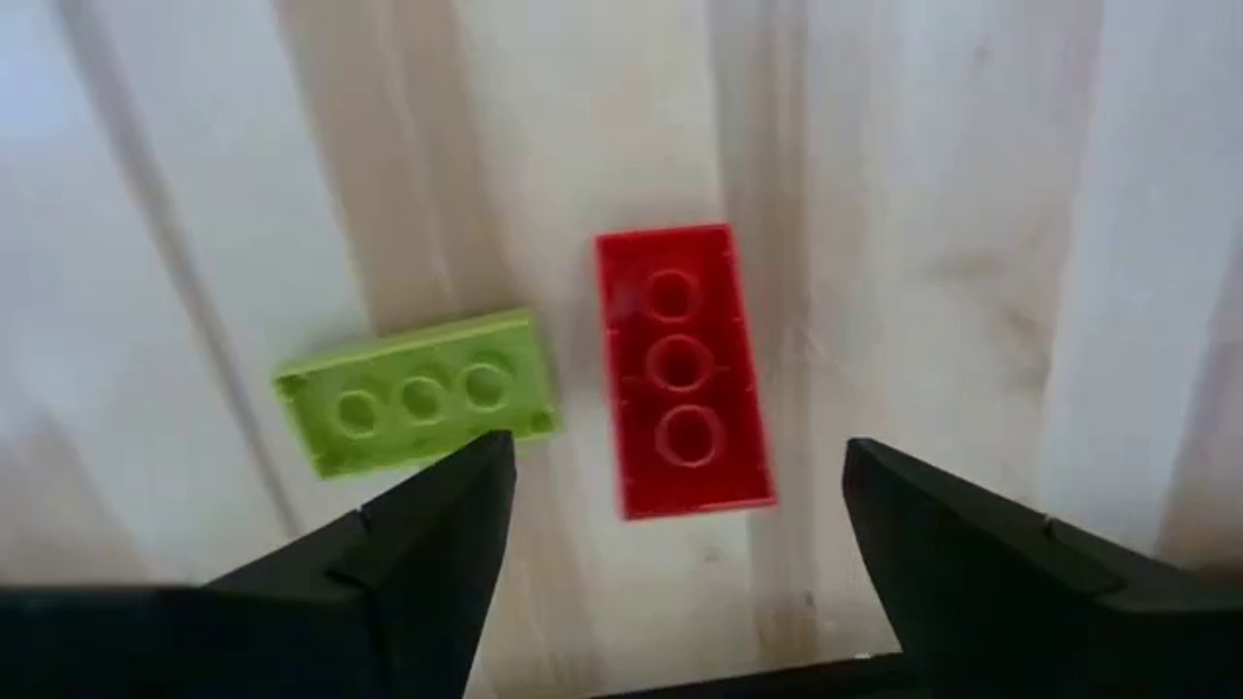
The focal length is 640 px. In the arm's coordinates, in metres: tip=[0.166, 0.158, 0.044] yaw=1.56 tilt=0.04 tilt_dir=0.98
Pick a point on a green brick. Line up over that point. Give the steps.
Green brick: at (395, 399)
Where the gripper would land: (669, 383)
Error right in the image: about -0.066 m
Error up in the image: about -0.011 m
Image right, in the arm's axes = (cos(yaw), sin(yaw)) = (cos(1.56), sin(1.56)) = (0.011, 1.000)
Image up, in the arm's axes = (-sin(yaw), cos(yaw)) = (-1.000, 0.011)
Move = error right * image right + error up * image up = -0.066 * (0.011, 1.000) + (-0.011) * (-1.000, 0.011) = (0.010, -0.066) m
New position = tip + move = (0.166, 0.158) + (0.010, -0.066) = (0.176, 0.092) m
Distance to move = sqrt(0.010^2 + (-0.066)^2) = 0.067 m
Already lined up (within 0.02 m)? 0.067 >= 0.02, so no
